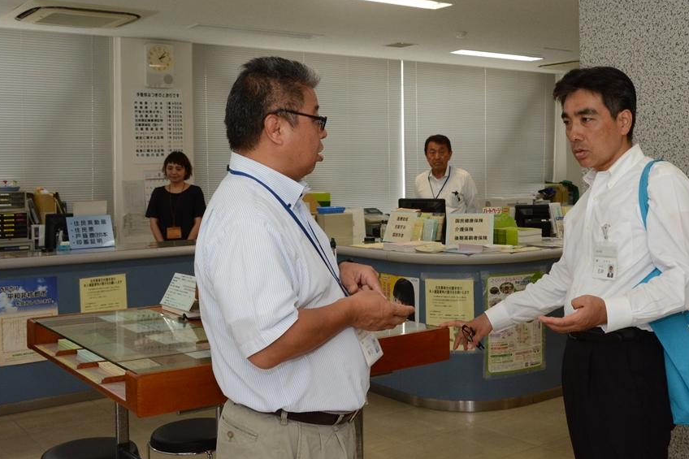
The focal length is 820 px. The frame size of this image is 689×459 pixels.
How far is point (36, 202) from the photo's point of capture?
299 inches

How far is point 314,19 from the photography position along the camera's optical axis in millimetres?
7236

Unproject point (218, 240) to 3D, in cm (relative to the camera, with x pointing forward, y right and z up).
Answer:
(166, -26, -2)

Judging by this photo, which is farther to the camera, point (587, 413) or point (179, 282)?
point (179, 282)

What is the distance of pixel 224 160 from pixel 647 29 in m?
6.83

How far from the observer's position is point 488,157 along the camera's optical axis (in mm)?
11149

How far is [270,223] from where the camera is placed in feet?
5.40

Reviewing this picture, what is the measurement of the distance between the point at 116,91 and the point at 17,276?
3877 mm

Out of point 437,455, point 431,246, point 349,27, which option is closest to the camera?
point 437,455

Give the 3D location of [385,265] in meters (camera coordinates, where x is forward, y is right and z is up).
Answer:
(5.03, 0.25, -0.22)

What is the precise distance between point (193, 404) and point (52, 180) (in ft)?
21.3

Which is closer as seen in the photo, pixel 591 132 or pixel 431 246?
pixel 591 132

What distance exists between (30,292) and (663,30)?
3.64 m

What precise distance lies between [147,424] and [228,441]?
299cm

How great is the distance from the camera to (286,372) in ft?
5.60

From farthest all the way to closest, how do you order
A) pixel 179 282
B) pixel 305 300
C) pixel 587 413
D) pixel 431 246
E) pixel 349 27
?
1. pixel 349 27
2. pixel 431 246
3. pixel 179 282
4. pixel 587 413
5. pixel 305 300

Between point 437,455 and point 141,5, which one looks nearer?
point 437,455

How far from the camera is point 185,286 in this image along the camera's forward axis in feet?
8.94

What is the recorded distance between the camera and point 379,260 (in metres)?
5.06

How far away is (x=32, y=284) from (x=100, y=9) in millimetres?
2880

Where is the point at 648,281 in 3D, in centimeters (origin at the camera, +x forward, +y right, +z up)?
(191, 71, -12)

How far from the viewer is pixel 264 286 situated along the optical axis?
159 cm

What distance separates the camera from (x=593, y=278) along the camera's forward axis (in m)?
2.03
